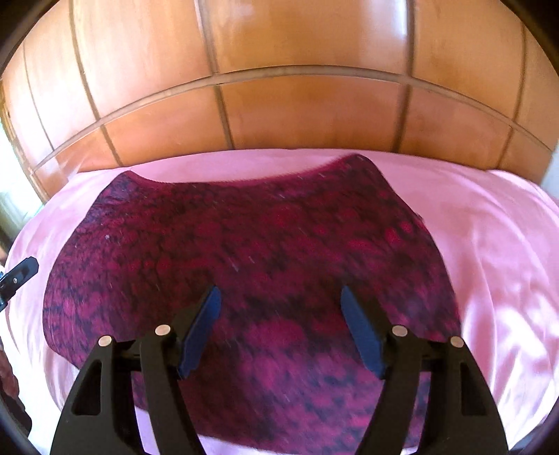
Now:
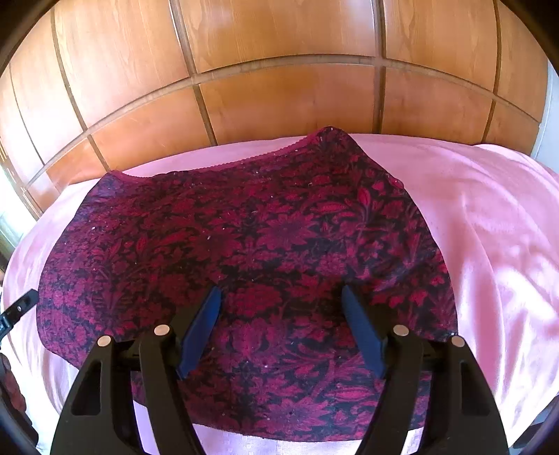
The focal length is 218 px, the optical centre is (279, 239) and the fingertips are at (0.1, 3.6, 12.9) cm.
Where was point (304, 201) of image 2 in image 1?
[330, 234]
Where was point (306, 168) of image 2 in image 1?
[333, 198]
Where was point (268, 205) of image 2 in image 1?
[293, 236]
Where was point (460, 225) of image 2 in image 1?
[469, 262]
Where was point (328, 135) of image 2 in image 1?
[355, 163]
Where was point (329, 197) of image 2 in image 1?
[356, 233]
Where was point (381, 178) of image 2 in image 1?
[409, 222]
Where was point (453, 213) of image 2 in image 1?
[465, 247]
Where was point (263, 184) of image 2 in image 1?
[288, 211]
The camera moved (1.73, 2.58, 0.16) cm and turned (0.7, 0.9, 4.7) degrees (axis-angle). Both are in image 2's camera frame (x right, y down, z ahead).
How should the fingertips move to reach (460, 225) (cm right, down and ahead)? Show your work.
In image 1: (469, 262)
Lens distortion: too large to triangulate
Depth by eye ≈ 20.2 cm
Right of the camera ≈ 22.6 cm
Down from the camera ≈ -1.7 cm
Offset = (right, down, depth) − fingertips = (22.6, -1.7, 20.2) − (0.1, 3.6, 12.9) = (22.5, -5.3, 7.3) cm
Between the fingers? no
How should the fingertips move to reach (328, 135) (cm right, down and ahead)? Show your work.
In image 1: (355, 163)
Lens distortion: too large to triangulate
Depth by eye ≈ 19.4 cm
Right of the camera ≈ 4.8 cm
Down from the camera ≈ -10.3 cm
Offset = (right, down, depth) − fingertips = (4.8, -10.3, 19.4) − (0.1, 3.6, 12.9) = (4.7, -13.9, 6.5) cm
Between the fingers? no
